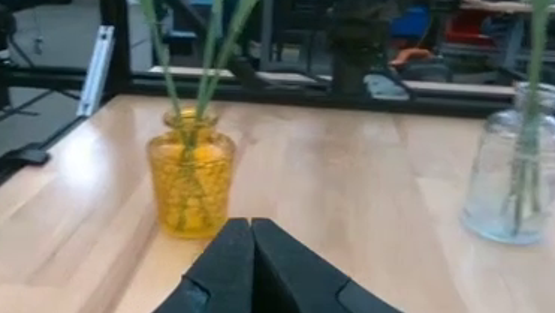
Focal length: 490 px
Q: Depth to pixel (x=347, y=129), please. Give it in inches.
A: 25.7 inches
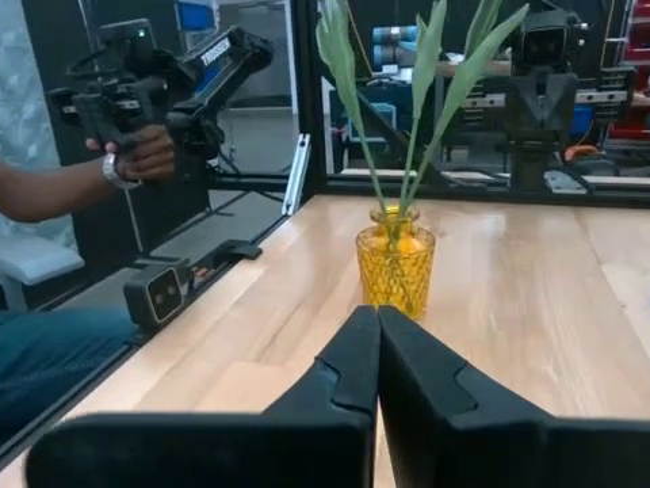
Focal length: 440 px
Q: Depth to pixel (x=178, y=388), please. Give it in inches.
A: 13.4 inches
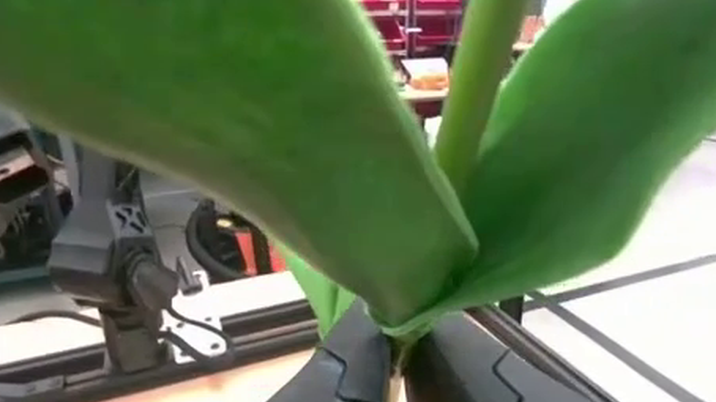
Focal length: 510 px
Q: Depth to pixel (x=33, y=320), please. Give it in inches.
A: 22.9 inches
